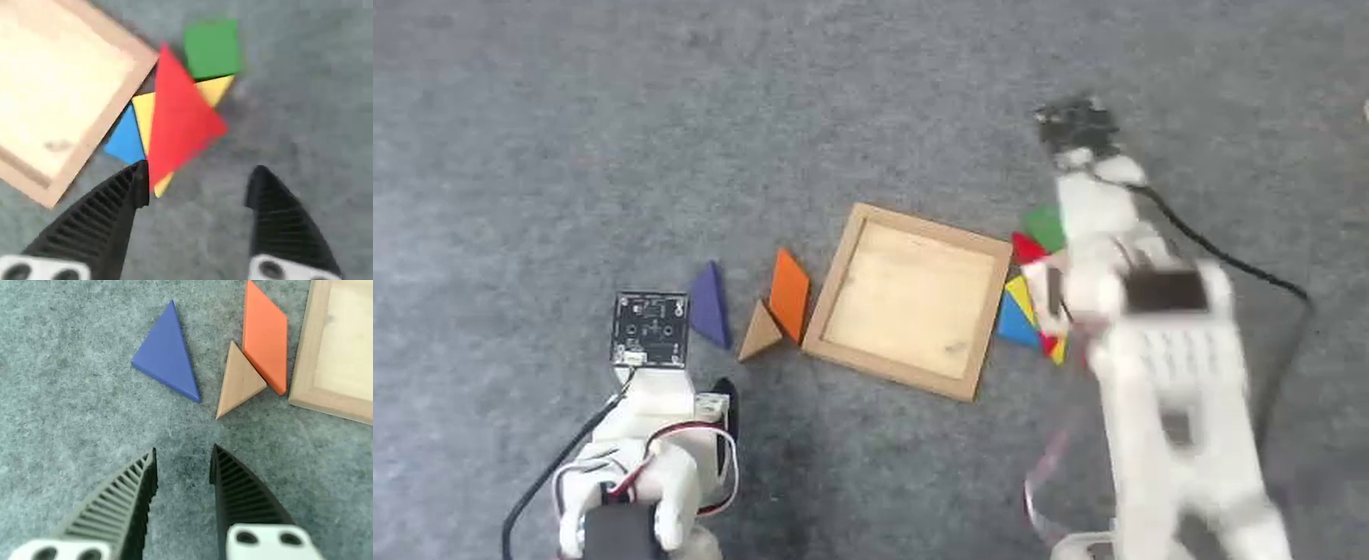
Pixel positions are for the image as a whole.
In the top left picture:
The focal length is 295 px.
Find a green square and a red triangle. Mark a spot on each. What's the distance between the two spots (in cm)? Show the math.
Green square: pixel (211, 48), depth ~ 21.1 cm
Red triangle: pixel (180, 113), depth ~ 20.3 cm
Offset in the image plane ~ 5.2 cm
Depth offset = 21.1 - 20.3 = 0.8 cm
Straight-line distance = sqrt(offset in the image plane**2 + depth offset**2) = sqrt(5.2**2 + 0.8**2) = 5.3 cm
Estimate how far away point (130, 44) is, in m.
0.206
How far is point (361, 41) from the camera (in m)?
0.229
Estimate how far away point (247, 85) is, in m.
0.222
